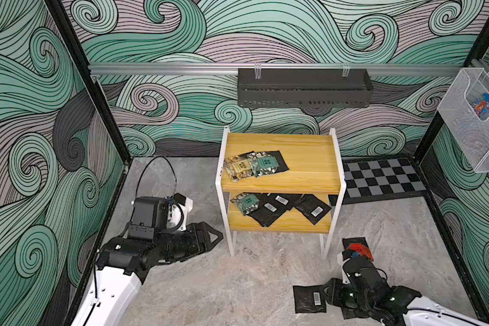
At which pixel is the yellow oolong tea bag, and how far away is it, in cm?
(238, 167), 74.3 cm
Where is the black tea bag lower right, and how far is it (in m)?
(313, 207), 0.877 m
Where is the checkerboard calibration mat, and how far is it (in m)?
(364, 179), 1.118 m
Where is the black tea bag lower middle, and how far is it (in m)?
(304, 203), 0.886 m
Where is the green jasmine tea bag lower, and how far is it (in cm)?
(247, 203), 88.6 cm
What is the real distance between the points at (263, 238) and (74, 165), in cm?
62.9
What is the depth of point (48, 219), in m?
0.820
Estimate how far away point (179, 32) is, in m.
0.909
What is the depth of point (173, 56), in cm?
96.2
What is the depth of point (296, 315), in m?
0.845
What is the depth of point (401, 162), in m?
1.176
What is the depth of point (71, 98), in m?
0.923
